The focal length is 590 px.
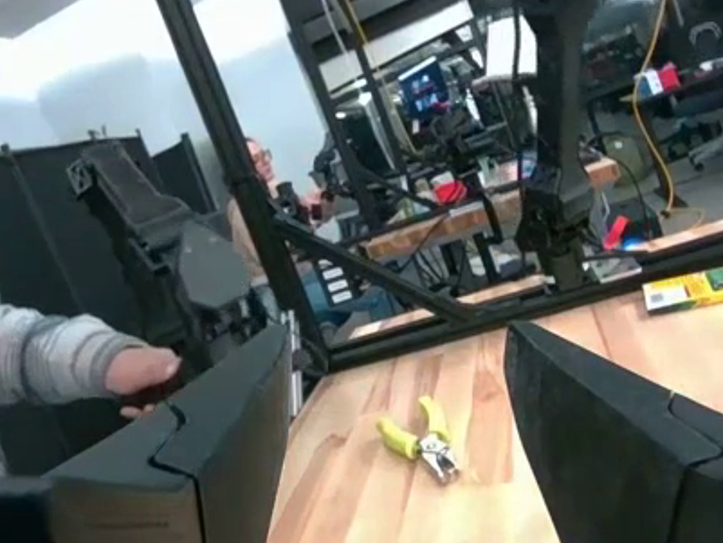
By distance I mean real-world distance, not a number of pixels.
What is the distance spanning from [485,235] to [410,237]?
0.233 meters

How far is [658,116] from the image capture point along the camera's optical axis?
3.707m

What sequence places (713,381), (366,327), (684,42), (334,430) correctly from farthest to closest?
(684,42) > (366,327) > (334,430) > (713,381)

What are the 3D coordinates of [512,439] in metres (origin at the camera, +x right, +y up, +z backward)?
(0.129, -0.143, -0.503)

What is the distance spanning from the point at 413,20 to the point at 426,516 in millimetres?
4232

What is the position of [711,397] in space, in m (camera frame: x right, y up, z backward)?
(0.269, -0.097, -0.454)

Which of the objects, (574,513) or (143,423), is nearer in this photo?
(143,423)

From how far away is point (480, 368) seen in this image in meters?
0.662

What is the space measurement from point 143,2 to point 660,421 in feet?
13.631

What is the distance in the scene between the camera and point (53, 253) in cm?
270.1

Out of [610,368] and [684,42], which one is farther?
[684,42]

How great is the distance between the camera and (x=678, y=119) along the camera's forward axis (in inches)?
146.09

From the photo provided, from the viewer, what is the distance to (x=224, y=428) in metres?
0.069

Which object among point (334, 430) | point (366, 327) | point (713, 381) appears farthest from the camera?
point (366, 327)

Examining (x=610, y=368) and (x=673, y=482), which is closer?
(x=673, y=482)

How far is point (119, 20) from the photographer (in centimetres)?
362.9

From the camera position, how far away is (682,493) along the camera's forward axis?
64 millimetres

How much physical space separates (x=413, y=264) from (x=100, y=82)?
9.278 ft

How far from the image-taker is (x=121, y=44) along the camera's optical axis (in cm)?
364.5

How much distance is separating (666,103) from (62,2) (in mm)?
3858

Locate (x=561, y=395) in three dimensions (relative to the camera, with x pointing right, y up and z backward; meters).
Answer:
(0.031, -0.019, -0.091)

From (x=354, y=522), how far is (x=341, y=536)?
1.7 centimetres

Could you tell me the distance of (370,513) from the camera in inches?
18.95
